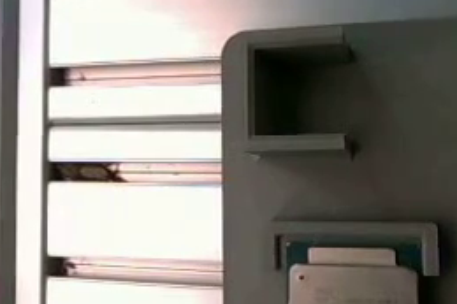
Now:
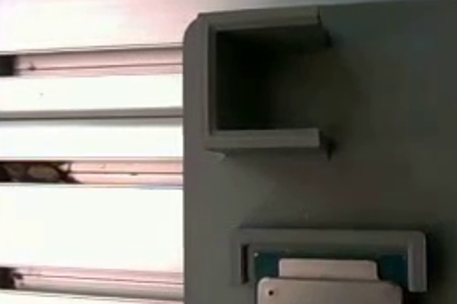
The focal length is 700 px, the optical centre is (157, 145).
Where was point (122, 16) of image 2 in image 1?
[164, 32]
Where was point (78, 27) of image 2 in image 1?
[125, 42]
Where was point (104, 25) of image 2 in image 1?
[149, 40]
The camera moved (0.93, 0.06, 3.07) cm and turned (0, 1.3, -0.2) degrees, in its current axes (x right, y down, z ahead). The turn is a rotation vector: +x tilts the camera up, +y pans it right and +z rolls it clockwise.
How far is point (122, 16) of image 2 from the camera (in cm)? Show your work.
Match in image 1: (164, 32)
Lens distortion: small
Without the rotation = (164, 32) rotated by (0, -1.3, 0.2) degrees = (149, 32)
Parallax in x = 149 - 122 = 27 px
Pixels from centre = 149 - 157 = -8 px
Depth = (focal length * move right - pixels from centre * move ahead) / parallax = (700 * 0.93 - (-8) * 3.07) / 27 = (651 - (-24.56)) / 27 = 675.56 / 27 = 25.0 cm
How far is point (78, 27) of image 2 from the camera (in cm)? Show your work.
Match in image 1: (125, 42)
Lens distortion: small
Without the rotation = (125, 42) rotated by (0, -1.3, 0.2) degrees = (109, 42)
Parallax in x = 109 - 78 = 31 px
Pixels from centre = 109 - 157 = -48 px
Depth = (focal length * move right - pixels from centre * move ahead) / parallax = (700 * 0.93 - (-48) * 3.07) / 31 = (651 - (-147.36)) / 31 = 798.36 / 31 = 25.8 cm
